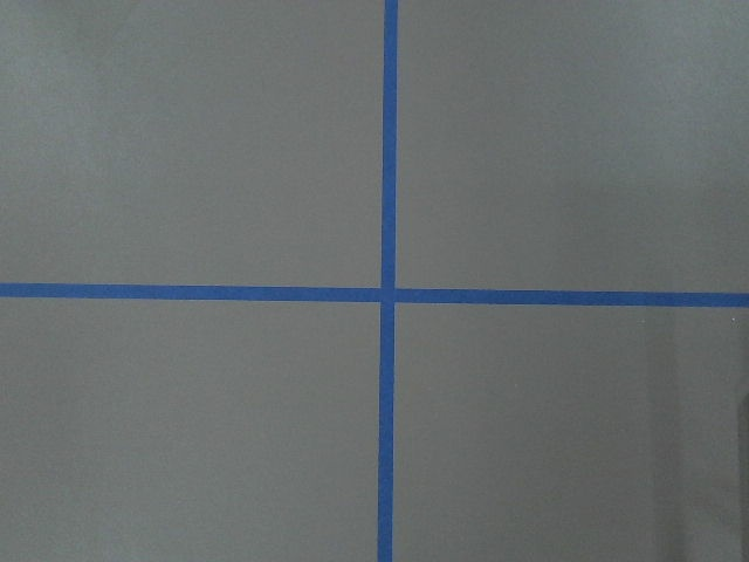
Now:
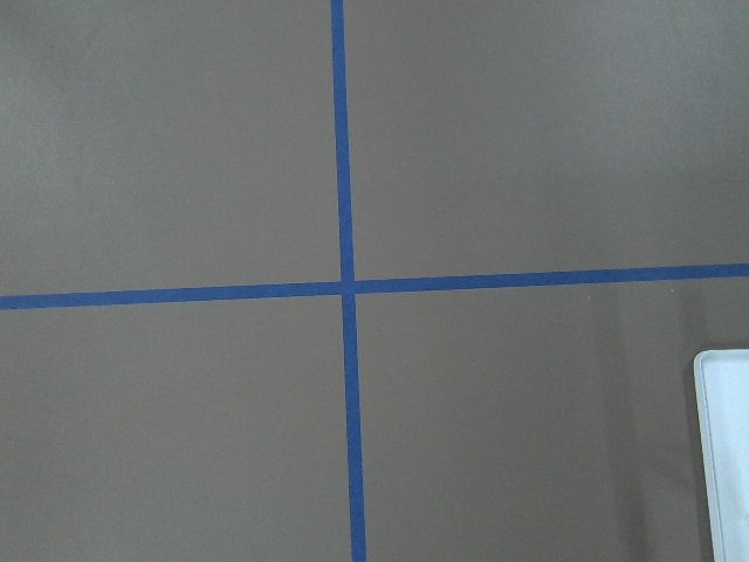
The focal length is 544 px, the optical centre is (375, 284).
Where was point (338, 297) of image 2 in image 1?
[377, 305]
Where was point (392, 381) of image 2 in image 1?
[429, 397]
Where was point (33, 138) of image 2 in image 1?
[64, 117]
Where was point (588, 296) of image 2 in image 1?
[643, 320]
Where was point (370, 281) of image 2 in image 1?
[411, 290]
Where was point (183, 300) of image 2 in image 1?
[214, 298]
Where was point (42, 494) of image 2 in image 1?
[62, 491]
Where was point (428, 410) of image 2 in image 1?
[466, 430]
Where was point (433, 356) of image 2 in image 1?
[474, 373]
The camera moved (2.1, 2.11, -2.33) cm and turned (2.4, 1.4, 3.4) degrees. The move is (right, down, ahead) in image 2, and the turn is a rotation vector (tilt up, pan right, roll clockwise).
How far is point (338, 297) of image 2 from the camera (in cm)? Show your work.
In image 1: (377, 305)
Lens distortion: small
Without the rotation = (377, 305) rotated by (-2.4, -1.4, -3.4) degrees = (366, 328)
Shift in y = 328 - 297 = 31 px
Pixels from centre = 328 - 284 = 44 px
Depth = (focal length × move down - pixels from centre × move ahead) / shift = (544 × 2.11 - 44 × (-2.33)) / 31 = (1147.84 - (-102.52)) / 31 = 1250.36 / 31 = 40.3 cm
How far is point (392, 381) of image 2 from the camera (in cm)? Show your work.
In image 1: (429, 397)
Lens distortion: small
Without the rotation = (429, 397) rotated by (-2.4, -1.4, -3.4) degrees = (423, 418)
Shift in y = 418 - 381 = 37 px
Pixels from centre = 418 - 284 = 134 px
Depth = (focal length × move down - pixels from centre × move ahead) / shift = (544 × 2.11 - 134 × (-2.33)) / 37 = (1147.84 - (-312.22)) / 37 = 1460.06 / 37 = 39.5 cm
